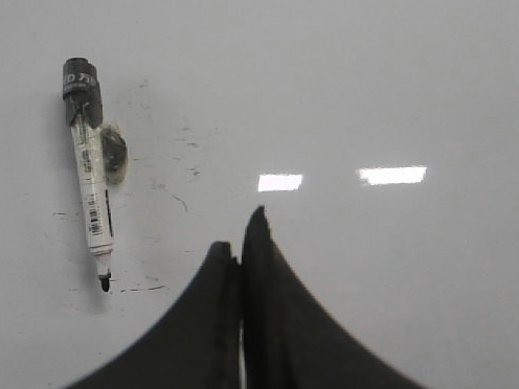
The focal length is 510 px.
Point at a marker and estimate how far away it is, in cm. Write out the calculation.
Position in the image: (81, 85)
Opposite edges: (76, 57), (108, 288)
Apparent size = √((108 - 76)² + (288 - 57)²) = 233 px
True size ≈ 13.8 cm
Depth = focal length · true size / apparent size = 510 · 13.8 / 233 = 30.2 cm
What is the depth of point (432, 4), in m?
0.346
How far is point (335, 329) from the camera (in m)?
0.083
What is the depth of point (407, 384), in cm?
6.6
